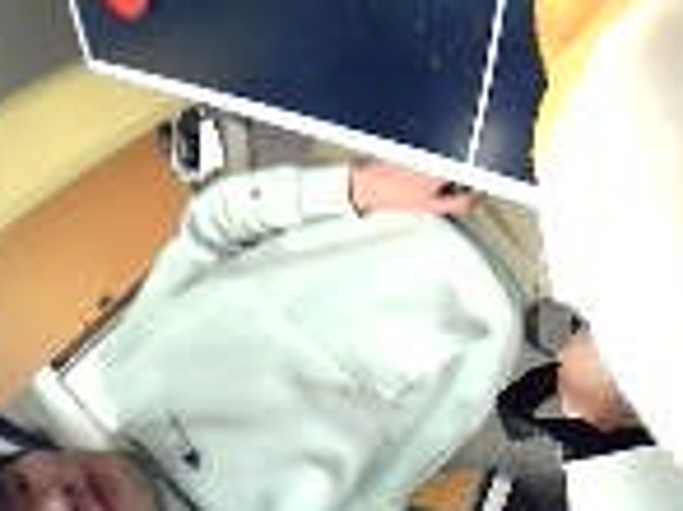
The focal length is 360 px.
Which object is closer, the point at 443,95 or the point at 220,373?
the point at 443,95

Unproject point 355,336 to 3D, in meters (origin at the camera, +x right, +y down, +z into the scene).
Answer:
(0.016, 0.097, 0.431)

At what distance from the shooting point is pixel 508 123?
0.26 m

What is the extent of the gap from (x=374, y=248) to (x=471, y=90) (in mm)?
233

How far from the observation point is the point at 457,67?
0.801 ft

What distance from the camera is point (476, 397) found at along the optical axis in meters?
0.42

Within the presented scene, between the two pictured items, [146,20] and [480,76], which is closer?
[480,76]

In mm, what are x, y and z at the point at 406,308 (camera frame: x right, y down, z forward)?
(76, 65, 428)

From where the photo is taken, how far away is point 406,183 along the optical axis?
0.38 m

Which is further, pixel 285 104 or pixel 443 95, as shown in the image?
pixel 285 104

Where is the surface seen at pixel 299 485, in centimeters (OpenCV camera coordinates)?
(-4.5, 24.5, 35.8)

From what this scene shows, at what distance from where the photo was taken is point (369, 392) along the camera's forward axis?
416 mm

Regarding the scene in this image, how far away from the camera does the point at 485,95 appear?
25.0 cm

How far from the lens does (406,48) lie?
0.26 m

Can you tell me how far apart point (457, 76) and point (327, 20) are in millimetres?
127

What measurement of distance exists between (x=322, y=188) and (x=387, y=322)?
0.580ft

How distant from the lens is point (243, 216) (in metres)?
0.48

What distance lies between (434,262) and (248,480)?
0.33 metres

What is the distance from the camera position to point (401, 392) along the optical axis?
1.362 ft

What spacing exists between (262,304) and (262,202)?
13.0cm
